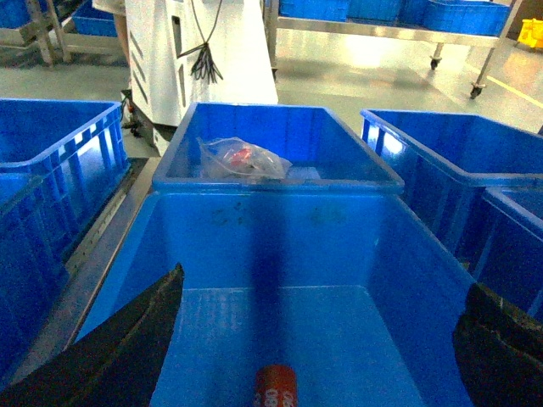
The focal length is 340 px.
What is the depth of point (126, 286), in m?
0.291
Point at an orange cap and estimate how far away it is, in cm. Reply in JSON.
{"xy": [277, 388], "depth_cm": 32.1}
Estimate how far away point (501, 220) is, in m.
0.475
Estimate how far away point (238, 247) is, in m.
0.462
